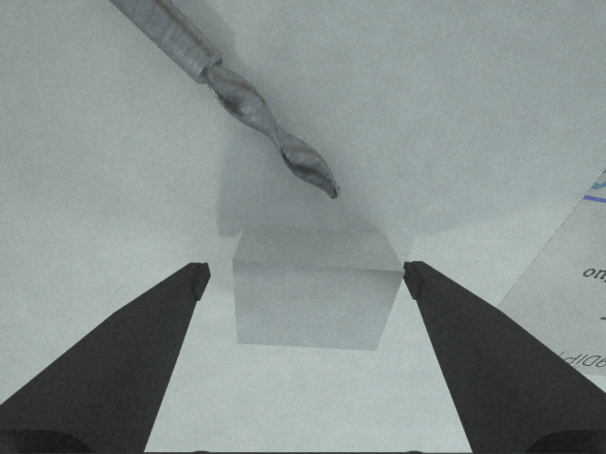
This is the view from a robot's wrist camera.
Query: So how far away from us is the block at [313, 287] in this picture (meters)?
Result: 0.11 m.
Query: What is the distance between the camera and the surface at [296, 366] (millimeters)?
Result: 179 mm.
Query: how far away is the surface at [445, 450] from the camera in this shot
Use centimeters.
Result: 25 cm.
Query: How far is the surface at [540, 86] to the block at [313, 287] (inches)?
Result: 4 in.
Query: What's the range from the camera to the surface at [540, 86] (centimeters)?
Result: 9 cm.
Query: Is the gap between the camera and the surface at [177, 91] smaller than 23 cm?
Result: Yes.
